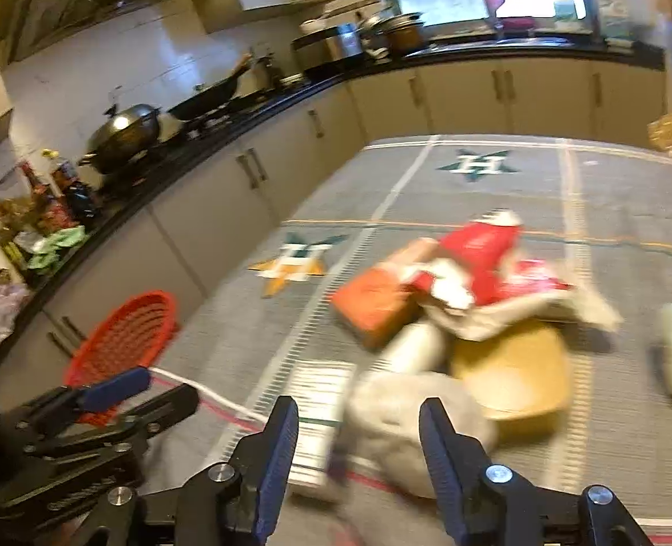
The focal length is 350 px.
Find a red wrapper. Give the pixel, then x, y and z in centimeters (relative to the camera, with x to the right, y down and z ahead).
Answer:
(477,262), at (8.4, -0.8, 19.8)

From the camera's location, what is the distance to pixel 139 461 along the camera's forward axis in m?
0.120

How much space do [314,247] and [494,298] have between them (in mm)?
229

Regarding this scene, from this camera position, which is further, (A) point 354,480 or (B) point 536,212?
(B) point 536,212

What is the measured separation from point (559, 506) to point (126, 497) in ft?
0.340

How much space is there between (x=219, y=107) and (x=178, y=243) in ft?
2.342

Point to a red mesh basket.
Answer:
[123, 336]

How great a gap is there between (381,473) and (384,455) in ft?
0.146

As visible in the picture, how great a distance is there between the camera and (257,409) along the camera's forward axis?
23.6cm

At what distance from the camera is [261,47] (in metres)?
1.733

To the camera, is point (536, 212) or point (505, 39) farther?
point (505, 39)

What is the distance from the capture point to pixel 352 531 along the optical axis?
149 mm

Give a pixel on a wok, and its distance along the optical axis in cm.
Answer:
[126,134], 93.6 cm

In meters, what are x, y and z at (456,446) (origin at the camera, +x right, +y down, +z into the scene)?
(0.032, 0.046, 0.082)

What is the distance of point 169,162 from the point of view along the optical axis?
3.216 ft

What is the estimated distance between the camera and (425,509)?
148 mm

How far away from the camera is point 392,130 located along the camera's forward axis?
1603 millimetres

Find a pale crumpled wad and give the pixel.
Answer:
[409,434]

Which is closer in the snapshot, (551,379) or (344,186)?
(551,379)

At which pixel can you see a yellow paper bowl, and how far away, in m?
(517, 370), 0.164 m

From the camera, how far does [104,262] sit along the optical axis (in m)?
0.766

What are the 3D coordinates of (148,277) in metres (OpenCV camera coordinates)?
(-0.521, -0.002, 0.877)

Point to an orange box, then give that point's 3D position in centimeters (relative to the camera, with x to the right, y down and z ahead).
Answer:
[375,302], at (2.8, 2.1, 25.0)
